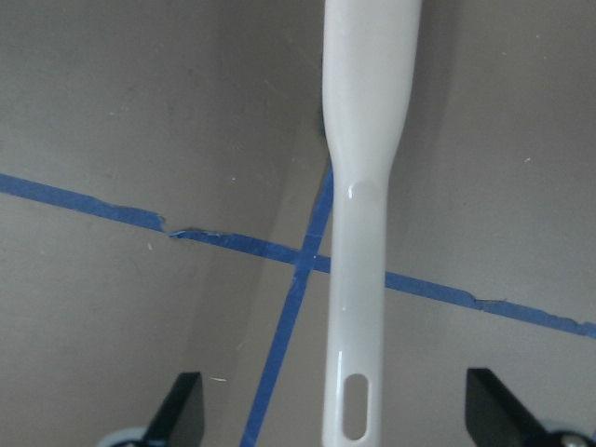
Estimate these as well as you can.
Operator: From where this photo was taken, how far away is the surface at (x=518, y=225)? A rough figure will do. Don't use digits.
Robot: twenty-five centimetres
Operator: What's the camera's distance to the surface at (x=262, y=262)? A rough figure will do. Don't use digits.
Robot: twenty-five centimetres
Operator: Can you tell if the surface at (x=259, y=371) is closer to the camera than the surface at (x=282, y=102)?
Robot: nope
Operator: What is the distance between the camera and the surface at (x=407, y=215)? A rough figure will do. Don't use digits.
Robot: twenty-five centimetres
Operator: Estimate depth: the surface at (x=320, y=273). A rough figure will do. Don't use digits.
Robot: twenty-five centimetres
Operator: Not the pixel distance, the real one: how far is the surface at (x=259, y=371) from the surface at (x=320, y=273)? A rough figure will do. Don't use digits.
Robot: seven centimetres
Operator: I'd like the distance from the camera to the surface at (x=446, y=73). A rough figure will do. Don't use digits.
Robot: twenty-three centimetres
